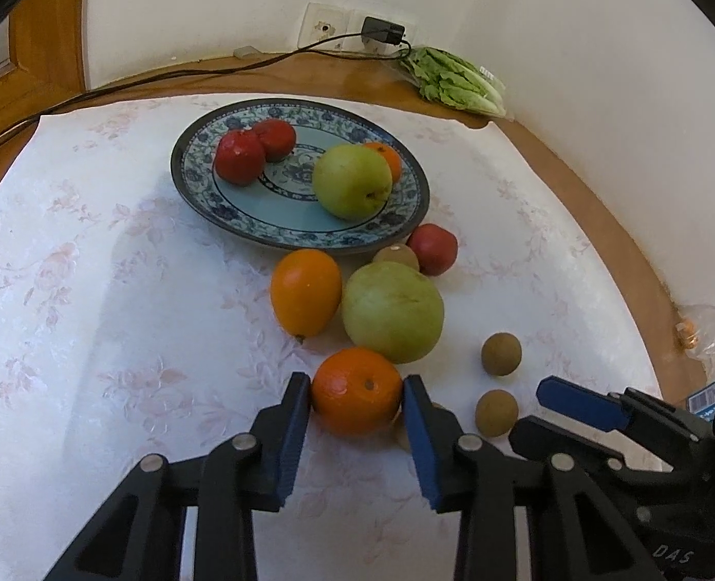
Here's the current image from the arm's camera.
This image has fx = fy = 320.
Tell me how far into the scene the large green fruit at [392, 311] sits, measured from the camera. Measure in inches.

4.7 in

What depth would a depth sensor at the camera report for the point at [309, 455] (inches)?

4.5 in

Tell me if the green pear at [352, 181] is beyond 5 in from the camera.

Yes

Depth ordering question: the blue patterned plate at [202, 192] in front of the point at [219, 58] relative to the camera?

Yes

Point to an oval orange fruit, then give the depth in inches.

[306, 293], 5.0 in

